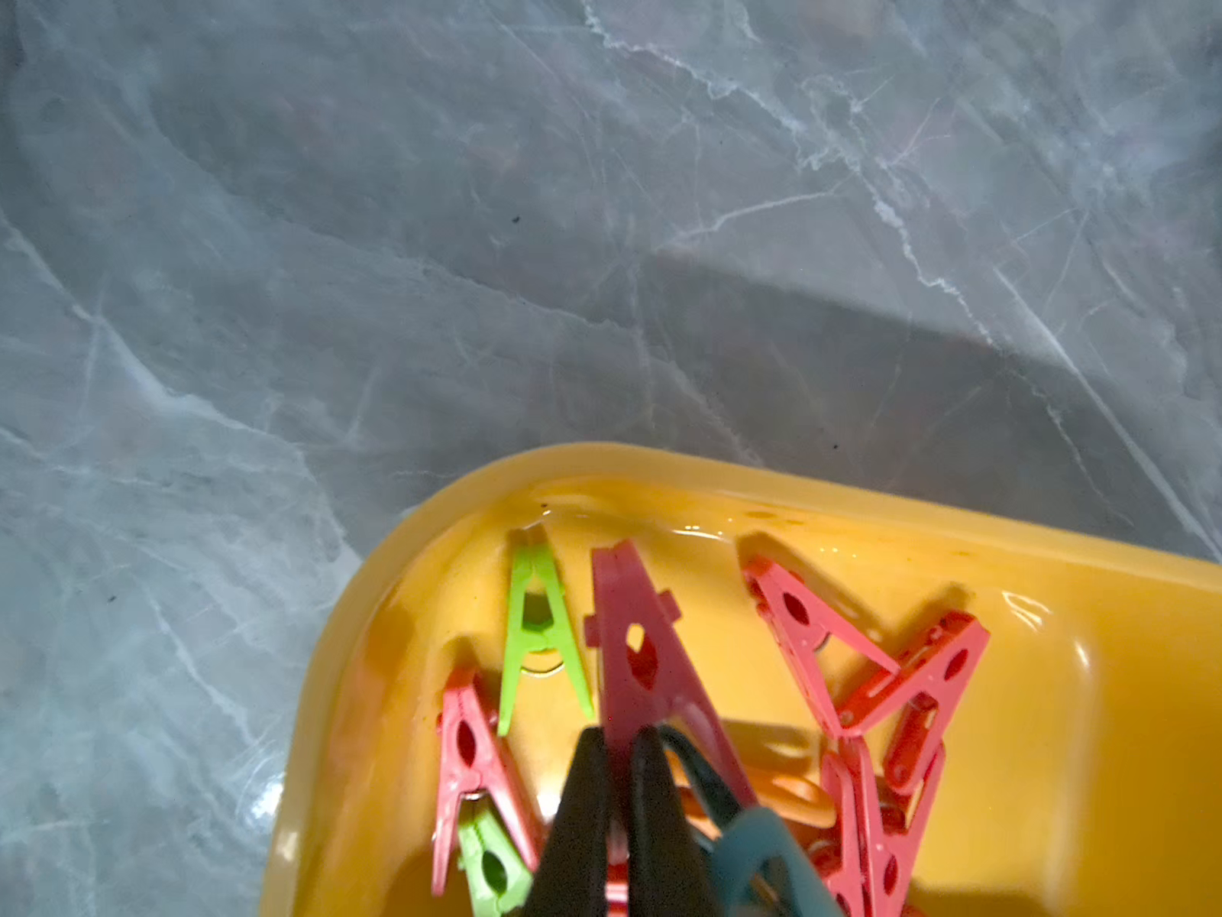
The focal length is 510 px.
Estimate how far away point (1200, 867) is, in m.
0.144
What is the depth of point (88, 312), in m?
0.135
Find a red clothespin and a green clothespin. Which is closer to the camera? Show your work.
Red clothespin: pixel (653, 689), depth ≈ 8.9 cm
Green clothespin: pixel (500, 880), depth ≈ 14.1 cm
Depths: 8.9 < 14.1
Closer to the camera: red clothespin
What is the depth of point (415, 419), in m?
0.148
